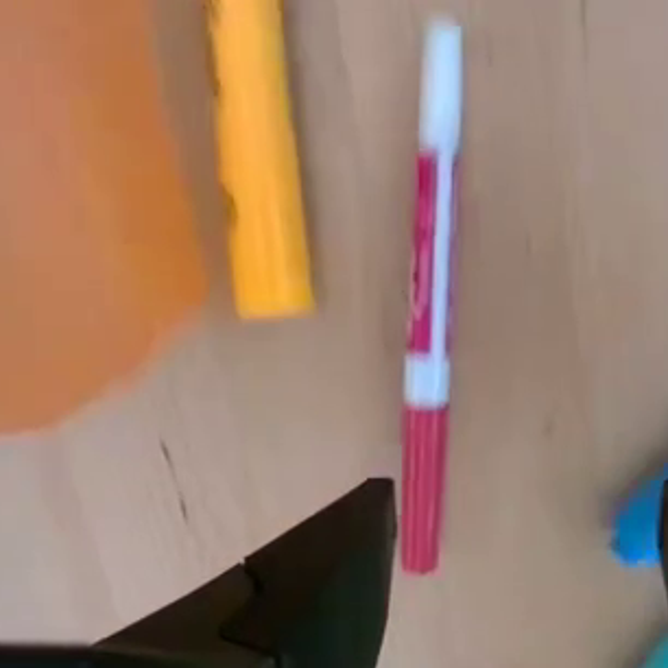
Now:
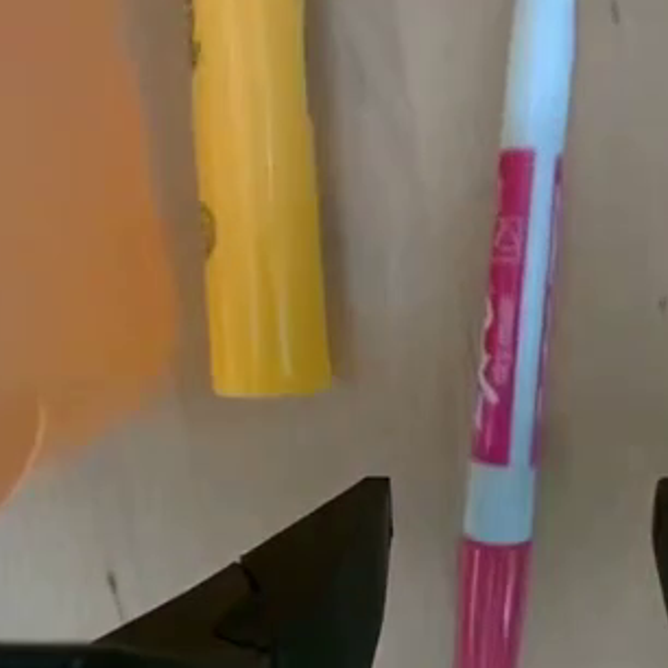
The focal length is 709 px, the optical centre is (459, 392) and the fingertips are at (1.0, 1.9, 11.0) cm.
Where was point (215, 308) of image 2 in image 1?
[236, 258]
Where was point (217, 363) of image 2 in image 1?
[239, 294]
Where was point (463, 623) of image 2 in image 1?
[407, 462]
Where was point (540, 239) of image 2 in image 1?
[445, 211]
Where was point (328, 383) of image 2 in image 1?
[311, 306]
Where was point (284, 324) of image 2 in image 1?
[282, 267]
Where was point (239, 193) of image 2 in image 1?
[247, 175]
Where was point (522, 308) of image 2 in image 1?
[435, 254]
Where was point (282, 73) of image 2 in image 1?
[274, 99]
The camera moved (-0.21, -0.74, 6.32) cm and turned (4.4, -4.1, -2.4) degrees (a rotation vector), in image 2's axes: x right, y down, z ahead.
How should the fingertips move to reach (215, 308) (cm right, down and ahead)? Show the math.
Same point in image 1: (236, 258)
Lens distortion: small
Without the rotation = (236, 258) rotated by (-4.4, 4.1, 2.4) degrees = (297, 308)
Shift in x = 297 − 215 = 82 px
Pixels from centre = 297 − 459 = -162 px
Depth = (focal length × move right − pixels from centre × move ahead) ÷ shift = (709 × (-0.21) − (-162) × 6.32) ÷ 82 = (-148.89 − (-1023.84)) ÷ 82 = 874.95 ÷ 82 = 10.7 cm
Right of the camera = (x − centre x) × depth ÷ focal length = (215 − 459) × 10.7 ÷ 709 = -3.7 cm
Down from the camera = (y − centre y) × depth ÷ focal length = (308 − 392) × 10.7 ÷ 709 = -1.3 cm
Offset = (right, down, depth) − fingertips = (-3.7, -1.3, 10.7) − (1.0, 1.9, 11.0) = (-4.7, -3.2, -0.3) cm
Between the fingers? no
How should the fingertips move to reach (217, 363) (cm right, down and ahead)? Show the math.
Same point in image 1: (239, 294)
Lens distortion: small
Without the rotation = (239, 294) rotated by (-4.4, 4.1, 2.4) degrees = (298, 343)
Shift in x = 298 − 217 = 81 px
Pixels from centre = 298 − 459 = -161 px
Depth = (focal length × move right − pixels from centre × move ahead) ÷ shift = (709 × (-0.21) − (-161) × 6.32) ÷ 81 = (-148.89 − (-1017.52)) ÷ 81 = 868.63 ÷ 81 = 10.7 cm
Right of the camera = (x − centre x) × depth ÷ focal length = (217 − 459) × 10.7 ÷ 709 = -3.7 cm
Down from the camera = (y − centre y) × depth ÷ focal length = (363 − 392) × 10.7 ÷ 709 = -0.4 cm
Offset = (right, down, depth) − fingertips = (-3.7, -0.4, 10.7) − (1.0, 1.9, 11.0) = (-4.7, -2.3, -0.3) cm
Between the fingers? no
